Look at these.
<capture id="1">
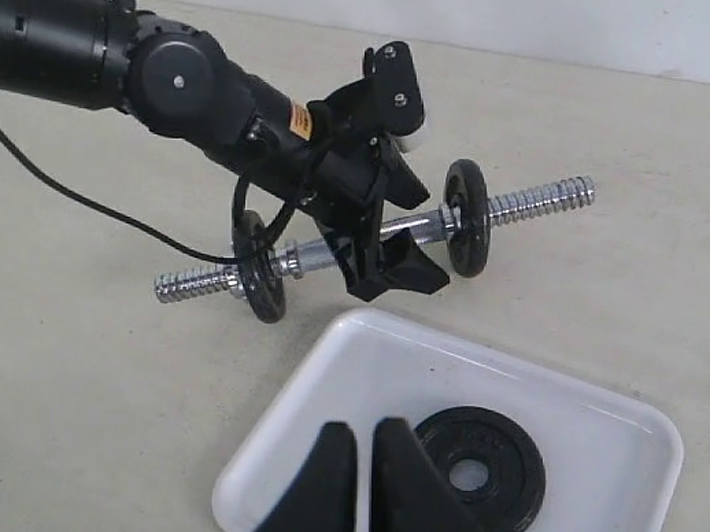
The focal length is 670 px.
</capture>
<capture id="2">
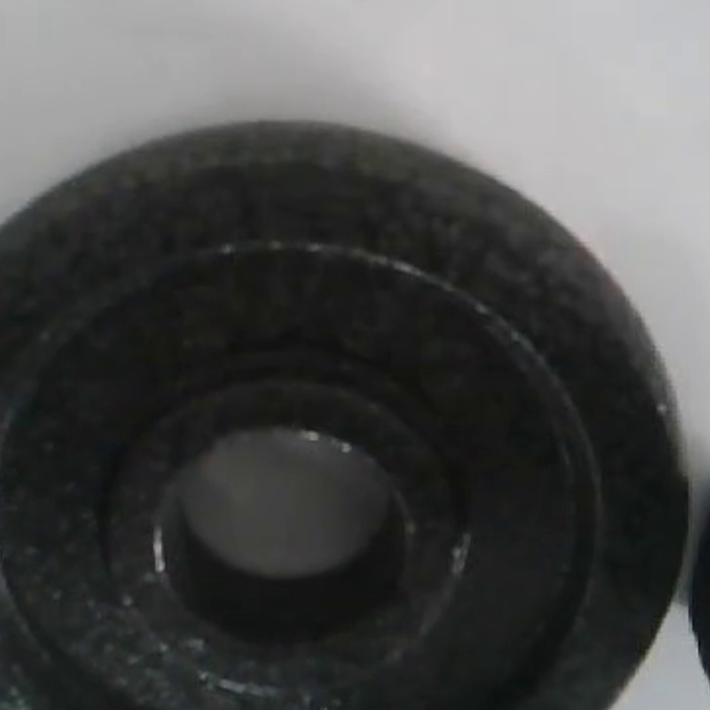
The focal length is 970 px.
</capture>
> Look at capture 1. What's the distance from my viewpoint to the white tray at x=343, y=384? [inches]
19.9
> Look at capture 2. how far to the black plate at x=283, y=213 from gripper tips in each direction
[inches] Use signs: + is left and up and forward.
(0.1, 1.8, -0.5)
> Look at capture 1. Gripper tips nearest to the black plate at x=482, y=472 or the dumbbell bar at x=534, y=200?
black plate
